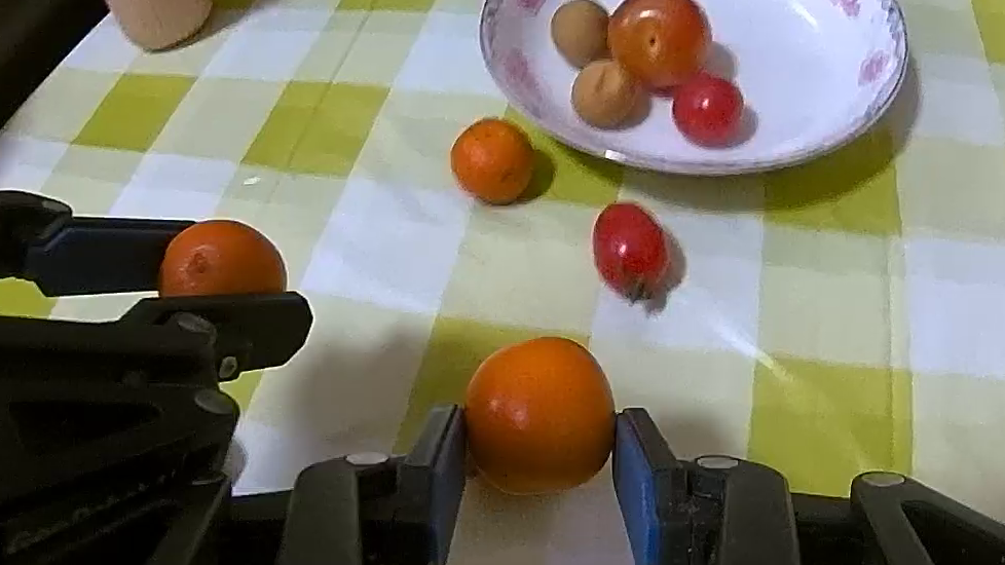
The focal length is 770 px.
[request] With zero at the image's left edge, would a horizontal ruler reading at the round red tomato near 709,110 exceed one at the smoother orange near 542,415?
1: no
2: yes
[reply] 2
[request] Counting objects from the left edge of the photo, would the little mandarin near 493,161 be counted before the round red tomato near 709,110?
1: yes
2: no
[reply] 1
